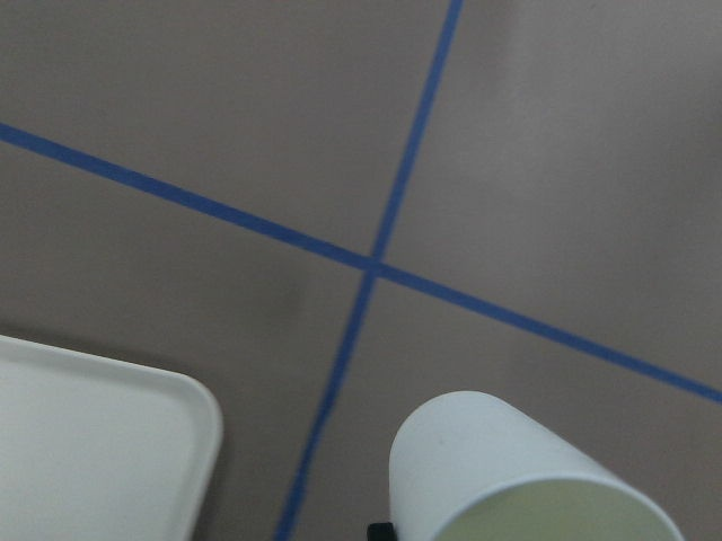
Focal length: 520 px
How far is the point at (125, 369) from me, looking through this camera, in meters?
0.290 m from the camera.

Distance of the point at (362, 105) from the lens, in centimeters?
I'd estimate 37.1 cm.

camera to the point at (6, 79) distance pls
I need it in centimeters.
Estimated at 30.6 cm.

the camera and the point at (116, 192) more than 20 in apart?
Nope.

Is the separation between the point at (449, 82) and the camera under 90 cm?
Yep.

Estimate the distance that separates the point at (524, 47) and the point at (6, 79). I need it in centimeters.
About 36.5 cm, straight-line.

